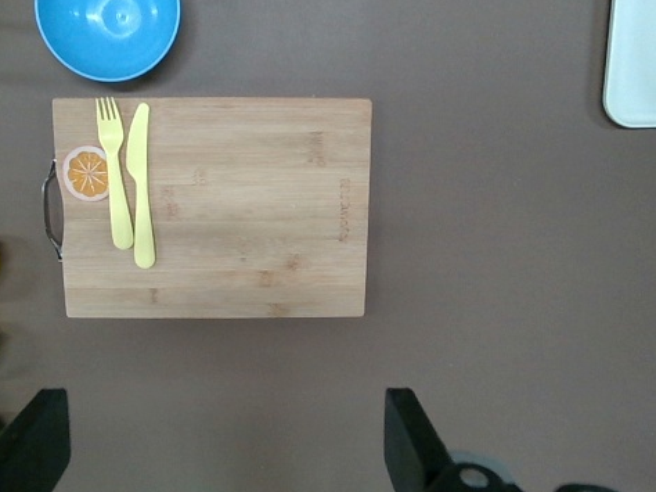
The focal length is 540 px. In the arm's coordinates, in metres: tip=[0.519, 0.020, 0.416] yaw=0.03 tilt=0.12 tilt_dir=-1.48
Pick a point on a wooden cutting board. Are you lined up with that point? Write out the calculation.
Wooden cutting board: at (259, 180)
Spot straight below the gripper: (249, 177)
Error right in the image ≈ 0.011 m
Error up in the image ≈ -0.003 m
Image right, in the arm's axes = (cos(yaw), sin(yaw)) = (cos(0.03), sin(0.03)) = (1.000, 0.030)
Image up, in the arm's axes = (-sin(yaw), cos(yaw)) = (-0.030, 1.000)
Move = error right * image right + error up * image up = 0.011 * (1.000, 0.030) + (-0.003) * (-0.030, 1.000) = (0.011, -0.003) m
New position = tip + move = (0.519, 0.020) + (0.011, -0.003) = (0.530, 0.017) m
Distance to move = sqrt(0.011^2 + (-0.003)^2) = 0.011 m
Lined up (within 0.02 m)? 0.011 < 0.02, so yes
